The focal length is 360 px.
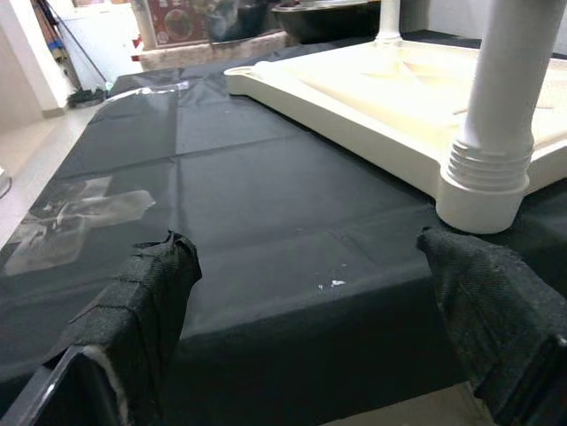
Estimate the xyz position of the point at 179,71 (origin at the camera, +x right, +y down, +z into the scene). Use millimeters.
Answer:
(-244, -319, 811)

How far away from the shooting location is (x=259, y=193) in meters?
0.319

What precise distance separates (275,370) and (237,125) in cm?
34.5

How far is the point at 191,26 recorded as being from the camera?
44.95 inches

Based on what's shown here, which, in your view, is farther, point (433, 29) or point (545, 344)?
point (433, 29)

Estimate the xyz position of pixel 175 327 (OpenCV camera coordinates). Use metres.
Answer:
(-0.027, 0.028, 0.086)

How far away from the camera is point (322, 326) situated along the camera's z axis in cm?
19.9

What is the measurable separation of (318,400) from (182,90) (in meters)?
0.594

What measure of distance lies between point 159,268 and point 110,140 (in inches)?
17.71

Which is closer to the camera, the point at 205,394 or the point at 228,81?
the point at 205,394

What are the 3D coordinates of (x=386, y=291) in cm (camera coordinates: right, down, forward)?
(5.8, 4.6, 20.9)

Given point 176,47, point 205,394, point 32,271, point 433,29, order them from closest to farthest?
point 205,394 → point 32,271 → point 433,29 → point 176,47

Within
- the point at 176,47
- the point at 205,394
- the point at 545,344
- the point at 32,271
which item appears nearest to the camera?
the point at 545,344

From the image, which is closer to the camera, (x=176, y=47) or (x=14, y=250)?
(x=14, y=250)

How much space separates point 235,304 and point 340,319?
6.1 centimetres

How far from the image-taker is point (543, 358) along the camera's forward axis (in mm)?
59

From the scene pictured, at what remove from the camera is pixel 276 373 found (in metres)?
0.201

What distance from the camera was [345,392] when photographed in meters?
0.217

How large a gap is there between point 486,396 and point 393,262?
6.21 inches

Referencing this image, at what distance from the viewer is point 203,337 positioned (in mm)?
195

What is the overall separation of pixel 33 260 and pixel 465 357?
0.959ft

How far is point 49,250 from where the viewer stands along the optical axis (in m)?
0.273

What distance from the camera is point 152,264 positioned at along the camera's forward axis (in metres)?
0.080
